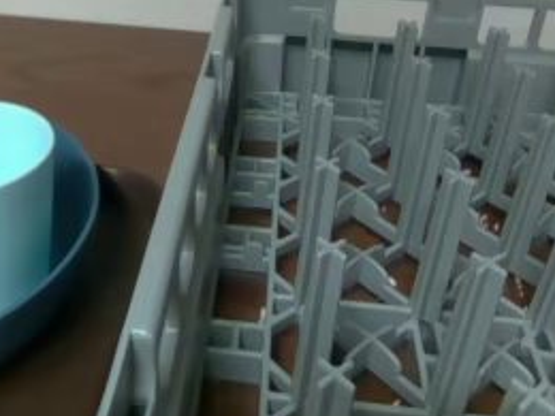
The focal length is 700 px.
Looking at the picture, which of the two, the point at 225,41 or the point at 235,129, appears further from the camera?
the point at 235,129

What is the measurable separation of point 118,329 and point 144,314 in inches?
5.15

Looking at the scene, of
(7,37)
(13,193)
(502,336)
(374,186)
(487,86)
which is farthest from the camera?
(7,37)

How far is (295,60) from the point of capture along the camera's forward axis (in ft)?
1.51

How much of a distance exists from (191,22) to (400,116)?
0.24 metres

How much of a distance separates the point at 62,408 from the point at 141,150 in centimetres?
19.8

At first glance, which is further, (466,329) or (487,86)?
(487,86)

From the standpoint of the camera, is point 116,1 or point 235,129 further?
point 116,1

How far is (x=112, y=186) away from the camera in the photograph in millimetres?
399

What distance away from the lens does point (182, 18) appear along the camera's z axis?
1.949ft

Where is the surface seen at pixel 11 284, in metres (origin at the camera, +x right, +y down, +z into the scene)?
(-0.111, 0.032, 0.284)

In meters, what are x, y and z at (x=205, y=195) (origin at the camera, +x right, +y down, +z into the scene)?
(-0.030, -0.006, 0.284)

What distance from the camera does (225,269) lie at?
35.1 centimetres

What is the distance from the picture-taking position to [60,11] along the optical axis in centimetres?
59.8

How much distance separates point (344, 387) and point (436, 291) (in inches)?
5.15

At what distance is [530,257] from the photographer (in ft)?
1.21

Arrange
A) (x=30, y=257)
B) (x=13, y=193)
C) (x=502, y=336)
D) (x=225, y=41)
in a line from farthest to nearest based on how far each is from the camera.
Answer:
1. (x=225, y=41)
2. (x=502, y=336)
3. (x=30, y=257)
4. (x=13, y=193)

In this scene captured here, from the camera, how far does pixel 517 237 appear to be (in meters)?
0.37

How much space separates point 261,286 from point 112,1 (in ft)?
1.17

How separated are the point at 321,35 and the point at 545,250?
0.19 metres

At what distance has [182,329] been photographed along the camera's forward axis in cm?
24.2

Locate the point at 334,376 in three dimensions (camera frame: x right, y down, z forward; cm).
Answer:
(1.5, 4.6, 20.1)

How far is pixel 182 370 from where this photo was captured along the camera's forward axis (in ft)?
0.80
